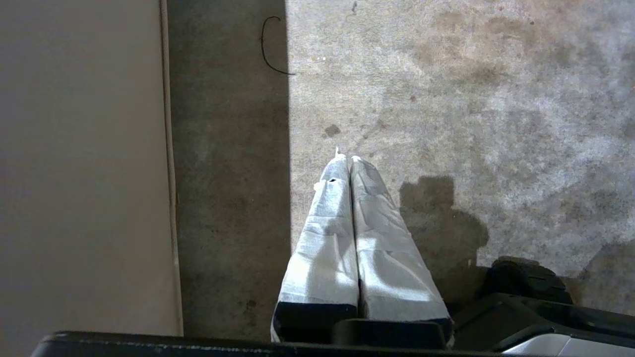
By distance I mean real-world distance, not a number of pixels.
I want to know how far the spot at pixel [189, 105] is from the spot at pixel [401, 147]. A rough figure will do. about 14 inches
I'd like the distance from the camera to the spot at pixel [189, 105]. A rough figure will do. about 20 inches
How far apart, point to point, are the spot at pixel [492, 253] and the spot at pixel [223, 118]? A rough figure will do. about 20 inches
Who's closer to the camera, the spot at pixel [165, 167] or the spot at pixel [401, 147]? the spot at pixel [165, 167]
